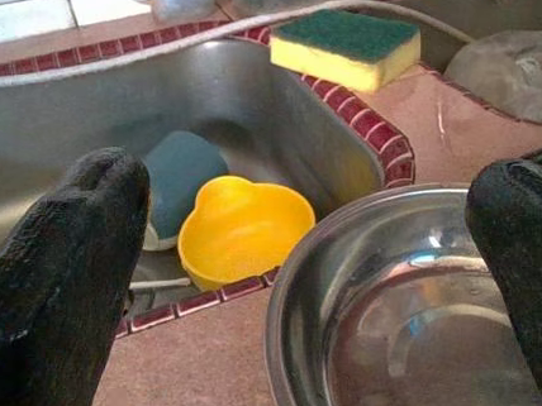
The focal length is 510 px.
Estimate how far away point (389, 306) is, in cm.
21.0
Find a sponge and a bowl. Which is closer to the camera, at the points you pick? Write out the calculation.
Sponge: at (357, 51), depth ≈ 36.7 cm
Bowl: at (245, 227), depth ≈ 44.7 cm
Comparison: 36.7 < 44.7
Answer: sponge
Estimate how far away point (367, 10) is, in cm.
52.8
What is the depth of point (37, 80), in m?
0.453
